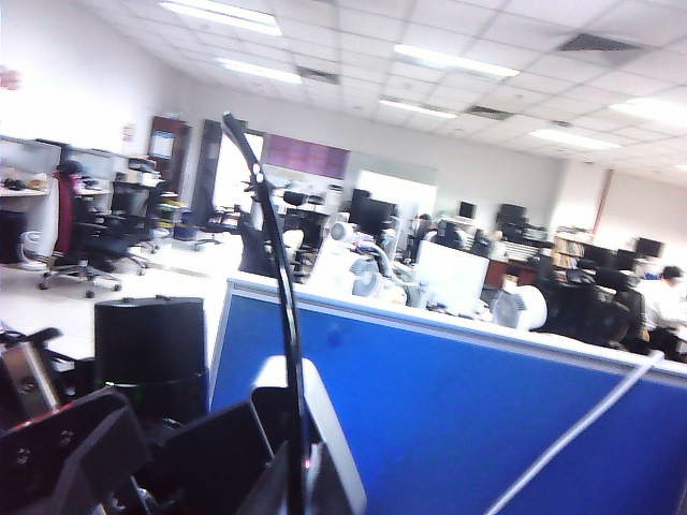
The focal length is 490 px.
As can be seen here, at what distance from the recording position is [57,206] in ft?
12.62

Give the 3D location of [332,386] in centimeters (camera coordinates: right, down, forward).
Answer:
(-2.0, 14.8, 55.1)

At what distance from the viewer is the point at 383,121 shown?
6.03 metres

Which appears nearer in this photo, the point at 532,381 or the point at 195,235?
the point at 532,381

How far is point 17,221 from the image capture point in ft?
12.27

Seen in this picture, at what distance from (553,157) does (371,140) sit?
224.6 centimetres

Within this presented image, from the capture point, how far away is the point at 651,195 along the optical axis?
5.88m

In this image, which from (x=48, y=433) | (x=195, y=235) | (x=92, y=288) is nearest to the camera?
(x=48, y=433)

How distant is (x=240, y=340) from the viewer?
0.55 meters

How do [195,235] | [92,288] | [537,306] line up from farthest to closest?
1. [195,235]
2. [92,288]
3. [537,306]

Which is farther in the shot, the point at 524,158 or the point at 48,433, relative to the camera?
the point at 524,158

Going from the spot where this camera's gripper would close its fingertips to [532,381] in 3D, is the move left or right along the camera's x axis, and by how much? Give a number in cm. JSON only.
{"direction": "right", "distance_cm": 21.4}

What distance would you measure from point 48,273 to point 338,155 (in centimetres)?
328.4

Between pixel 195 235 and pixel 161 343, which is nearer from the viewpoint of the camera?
pixel 161 343

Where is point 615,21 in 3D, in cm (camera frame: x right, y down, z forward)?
(166.9, -147.1, 307.2)

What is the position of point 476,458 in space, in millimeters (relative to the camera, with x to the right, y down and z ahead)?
(145, 233, 564)

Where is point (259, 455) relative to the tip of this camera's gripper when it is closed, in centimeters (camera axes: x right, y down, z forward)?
(-2.8, 4.4, 10.2)

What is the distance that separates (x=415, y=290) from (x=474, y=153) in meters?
3.96

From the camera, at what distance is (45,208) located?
3.83 meters

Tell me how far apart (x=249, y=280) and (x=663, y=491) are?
54.6 cm

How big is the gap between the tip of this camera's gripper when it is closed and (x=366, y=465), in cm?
51.1

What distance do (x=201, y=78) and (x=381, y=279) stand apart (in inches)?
177.47

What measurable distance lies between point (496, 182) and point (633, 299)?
9.653 ft

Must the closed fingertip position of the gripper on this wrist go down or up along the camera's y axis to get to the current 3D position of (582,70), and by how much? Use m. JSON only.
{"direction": "up", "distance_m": 1.490}

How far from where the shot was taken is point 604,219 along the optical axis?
5.90 metres

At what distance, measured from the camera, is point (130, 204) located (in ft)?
15.01

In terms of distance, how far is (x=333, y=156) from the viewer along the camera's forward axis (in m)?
5.81
